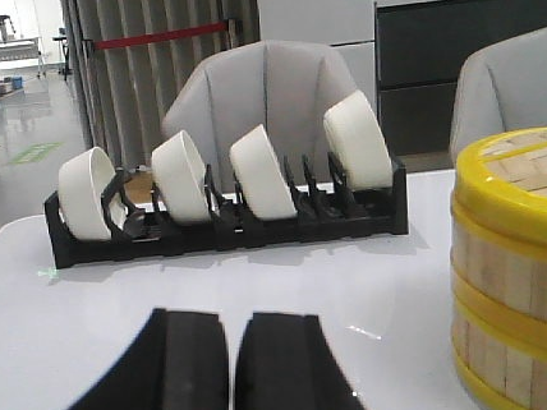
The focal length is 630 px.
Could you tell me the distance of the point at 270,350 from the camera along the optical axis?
102 mm

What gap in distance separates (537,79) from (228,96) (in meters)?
0.708

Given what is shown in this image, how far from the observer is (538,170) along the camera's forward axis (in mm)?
385

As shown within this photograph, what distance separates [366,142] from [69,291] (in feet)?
1.157

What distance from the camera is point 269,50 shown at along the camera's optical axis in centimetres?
154.2

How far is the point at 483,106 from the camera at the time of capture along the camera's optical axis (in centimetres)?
104.3

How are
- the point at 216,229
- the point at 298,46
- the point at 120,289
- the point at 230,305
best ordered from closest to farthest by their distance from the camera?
the point at 230,305, the point at 120,289, the point at 216,229, the point at 298,46

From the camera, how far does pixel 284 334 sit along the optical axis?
0.352 ft

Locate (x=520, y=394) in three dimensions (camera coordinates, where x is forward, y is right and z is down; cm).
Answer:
(38.7, 14.8, 11.3)

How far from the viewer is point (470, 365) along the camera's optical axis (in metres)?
0.427

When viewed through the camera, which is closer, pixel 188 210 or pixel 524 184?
pixel 524 184

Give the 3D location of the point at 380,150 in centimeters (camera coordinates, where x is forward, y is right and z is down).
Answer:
(68.8, 11.5, -5.9)

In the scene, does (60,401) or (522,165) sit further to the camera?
(60,401)

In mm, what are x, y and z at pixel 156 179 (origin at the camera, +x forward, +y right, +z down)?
(701, -132, -29)

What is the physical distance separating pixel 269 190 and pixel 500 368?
13.49 inches

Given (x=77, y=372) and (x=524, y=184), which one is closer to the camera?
(x=524, y=184)

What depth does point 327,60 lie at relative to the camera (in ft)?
4.834

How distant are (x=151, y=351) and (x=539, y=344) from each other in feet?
1.058

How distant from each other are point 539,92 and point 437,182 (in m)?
0.331

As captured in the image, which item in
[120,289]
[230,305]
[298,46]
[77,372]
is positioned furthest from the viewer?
[298,46]

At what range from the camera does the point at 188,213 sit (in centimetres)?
70.6

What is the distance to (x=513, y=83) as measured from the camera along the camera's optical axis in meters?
1.077

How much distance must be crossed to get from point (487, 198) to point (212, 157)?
117.9 centimetres
